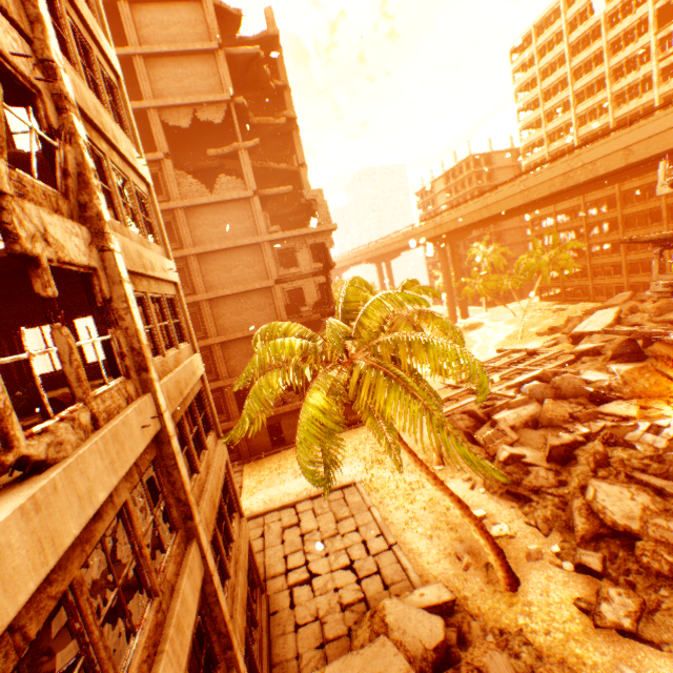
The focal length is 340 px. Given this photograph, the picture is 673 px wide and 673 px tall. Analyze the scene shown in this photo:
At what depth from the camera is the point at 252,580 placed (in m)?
11.9

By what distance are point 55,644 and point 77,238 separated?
569cm

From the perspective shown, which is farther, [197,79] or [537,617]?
[197,79]

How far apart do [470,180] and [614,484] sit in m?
76.9

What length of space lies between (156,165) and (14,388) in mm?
17864

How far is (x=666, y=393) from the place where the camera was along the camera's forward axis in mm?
19344

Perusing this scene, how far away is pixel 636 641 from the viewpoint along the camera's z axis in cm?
873

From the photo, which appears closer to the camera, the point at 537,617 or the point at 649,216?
the point at 537,617

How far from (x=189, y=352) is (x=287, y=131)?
82.9ft

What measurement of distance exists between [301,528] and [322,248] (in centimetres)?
2042

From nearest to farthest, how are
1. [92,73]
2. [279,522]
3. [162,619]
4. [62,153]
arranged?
[162,619]
[62,153]
[92,73]
[279,522]

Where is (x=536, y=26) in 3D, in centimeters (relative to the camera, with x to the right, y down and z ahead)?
(2956, -4570, 4966)

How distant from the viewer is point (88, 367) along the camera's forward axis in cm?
1030

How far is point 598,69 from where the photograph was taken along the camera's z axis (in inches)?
1699

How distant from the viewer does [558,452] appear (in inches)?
603

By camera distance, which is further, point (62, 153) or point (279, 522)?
point (279, 522)

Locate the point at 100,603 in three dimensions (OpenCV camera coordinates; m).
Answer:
(-3.48, 3.93, 4.96)

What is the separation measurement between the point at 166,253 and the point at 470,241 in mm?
74634

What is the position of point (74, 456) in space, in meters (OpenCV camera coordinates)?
(-2.77, 1.27, 3.56)

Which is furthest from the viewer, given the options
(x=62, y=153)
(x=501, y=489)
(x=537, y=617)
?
(x=501, y=489)

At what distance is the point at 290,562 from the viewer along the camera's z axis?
13914mm

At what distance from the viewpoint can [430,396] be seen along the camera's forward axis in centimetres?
1024

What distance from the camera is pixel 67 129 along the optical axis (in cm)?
547
